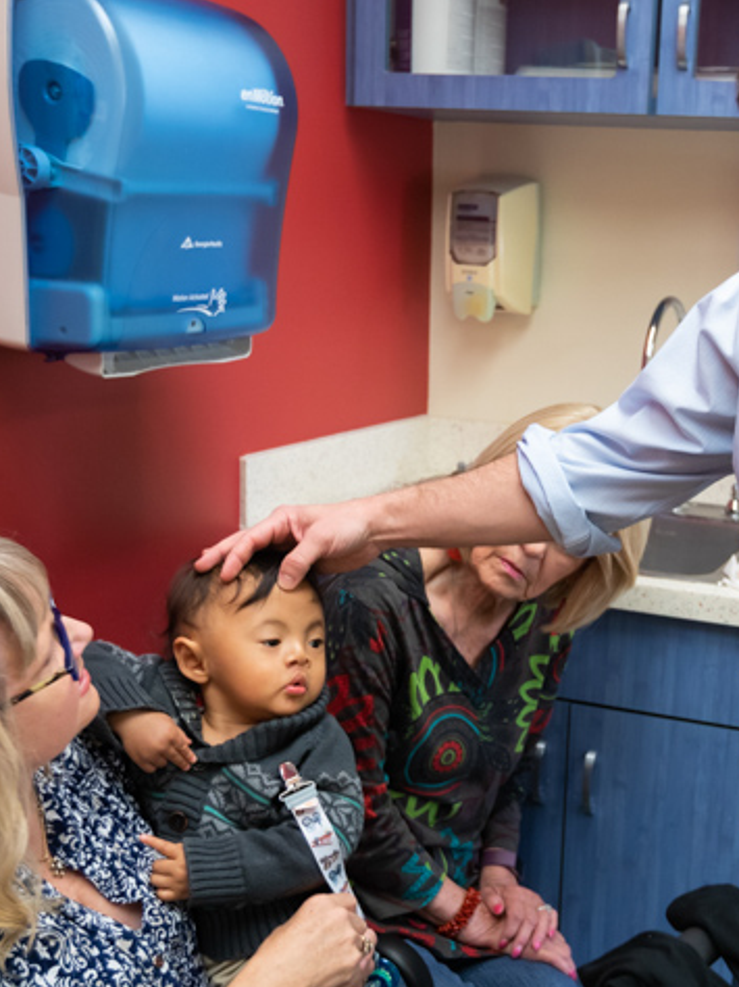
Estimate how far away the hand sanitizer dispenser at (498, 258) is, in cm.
282.0
